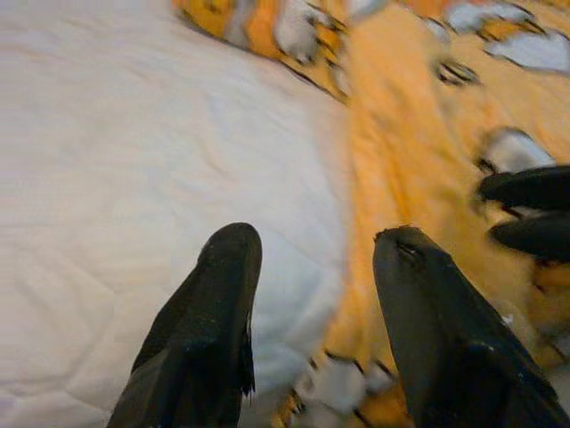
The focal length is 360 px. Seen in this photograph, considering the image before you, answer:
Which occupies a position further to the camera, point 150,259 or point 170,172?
point 170,172

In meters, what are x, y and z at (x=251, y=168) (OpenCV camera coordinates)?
(-0.044, -0.056, 0.431)

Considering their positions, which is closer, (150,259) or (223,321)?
(223,321)

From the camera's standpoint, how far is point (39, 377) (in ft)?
1.026

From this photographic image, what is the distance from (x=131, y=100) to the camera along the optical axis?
0.530 meters

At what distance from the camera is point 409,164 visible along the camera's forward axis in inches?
14.50

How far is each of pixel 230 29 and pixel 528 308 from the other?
23.35 inches

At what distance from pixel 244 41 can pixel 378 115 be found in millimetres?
337

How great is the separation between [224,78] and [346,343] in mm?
427

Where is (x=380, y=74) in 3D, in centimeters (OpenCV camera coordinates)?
(10.3, -15.8, 40.6)

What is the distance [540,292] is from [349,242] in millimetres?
207

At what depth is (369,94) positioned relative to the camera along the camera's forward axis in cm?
40.9

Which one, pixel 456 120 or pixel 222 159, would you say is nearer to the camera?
pixel 456 120

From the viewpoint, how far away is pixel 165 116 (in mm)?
502

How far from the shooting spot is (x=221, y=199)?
0.402m

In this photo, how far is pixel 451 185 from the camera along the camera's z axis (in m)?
0.350

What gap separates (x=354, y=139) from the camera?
408mm

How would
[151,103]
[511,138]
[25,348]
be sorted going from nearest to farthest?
[25,348]
[511,138]
[151,103]

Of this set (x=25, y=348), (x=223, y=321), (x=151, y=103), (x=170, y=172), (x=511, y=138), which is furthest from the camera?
(x=151, y=103)

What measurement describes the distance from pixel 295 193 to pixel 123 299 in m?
0.205

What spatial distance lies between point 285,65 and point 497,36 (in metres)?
0.355

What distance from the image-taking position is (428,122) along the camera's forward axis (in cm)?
36.2

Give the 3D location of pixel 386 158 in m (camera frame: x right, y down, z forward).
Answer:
(0.104, -0.061, 0.385)
